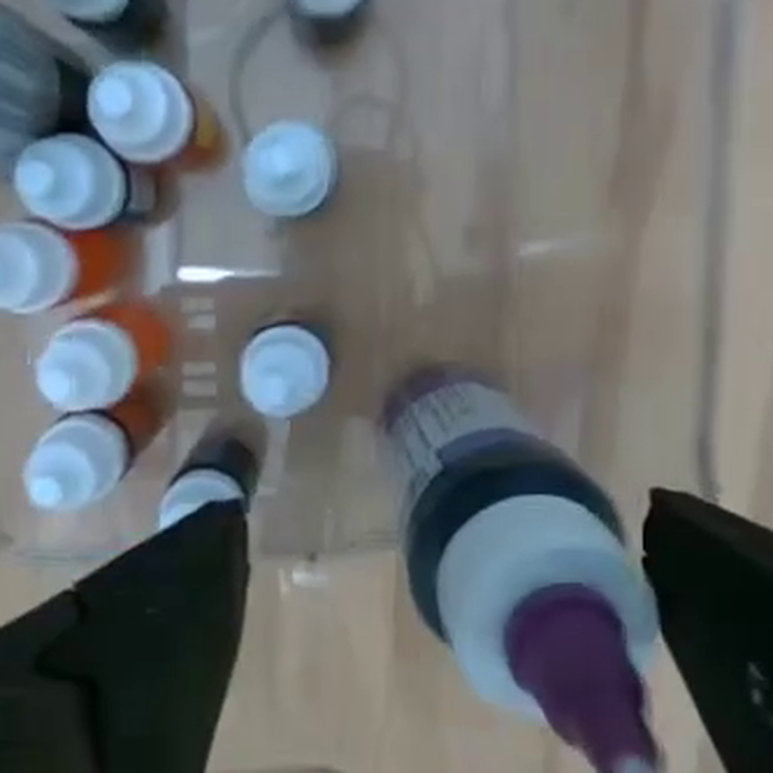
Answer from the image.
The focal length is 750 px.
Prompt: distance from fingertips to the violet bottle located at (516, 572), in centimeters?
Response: 1.5 centimeters

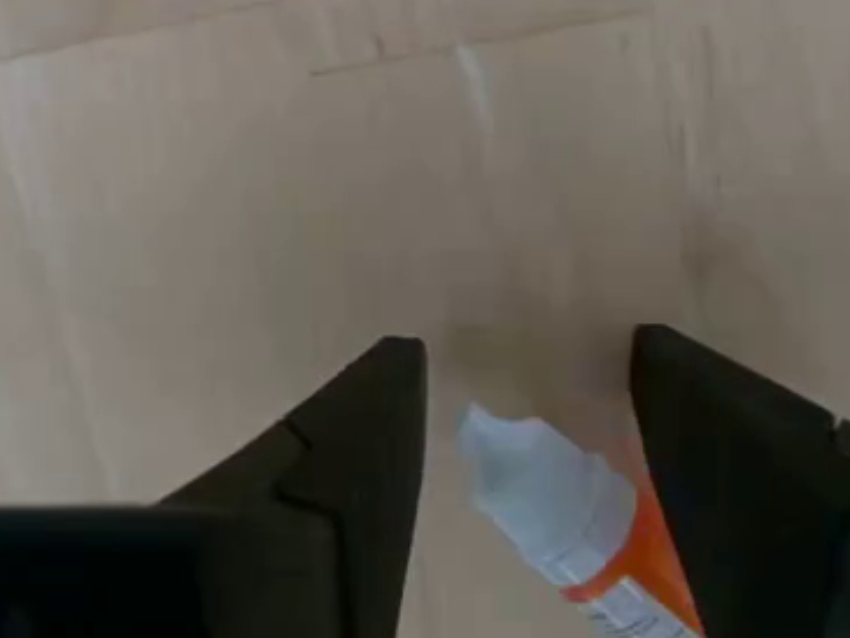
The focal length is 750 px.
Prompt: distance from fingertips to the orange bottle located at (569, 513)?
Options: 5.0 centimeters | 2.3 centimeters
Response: 2.3 centimeters

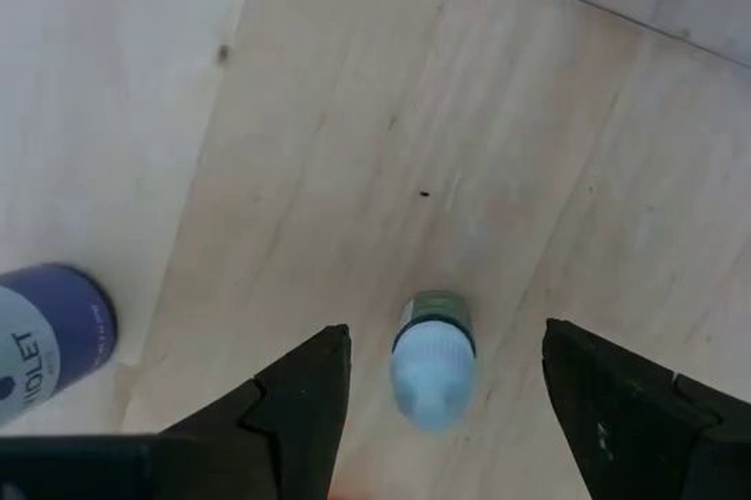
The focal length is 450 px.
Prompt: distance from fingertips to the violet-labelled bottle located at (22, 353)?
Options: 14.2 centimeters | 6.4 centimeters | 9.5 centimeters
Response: 9.5 centimeters

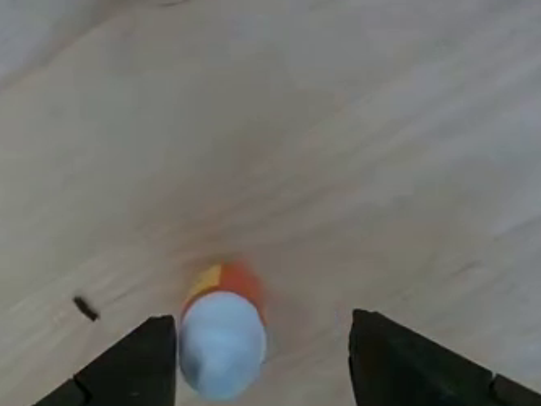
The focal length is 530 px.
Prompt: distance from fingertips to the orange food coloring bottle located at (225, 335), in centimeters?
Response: 1.2 centimeters

